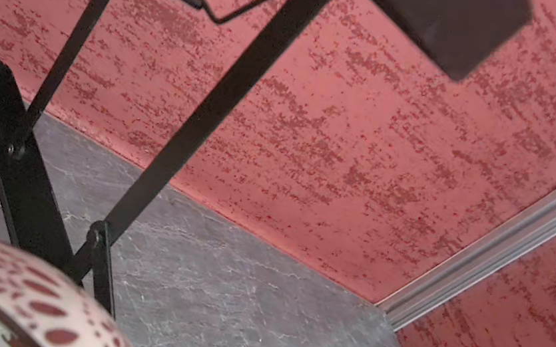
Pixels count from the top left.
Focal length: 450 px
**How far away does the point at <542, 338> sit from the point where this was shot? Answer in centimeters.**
roughly 61.7cm

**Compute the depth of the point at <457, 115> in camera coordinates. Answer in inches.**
roughly 21.4in

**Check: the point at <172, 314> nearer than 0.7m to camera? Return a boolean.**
true

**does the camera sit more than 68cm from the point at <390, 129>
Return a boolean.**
false

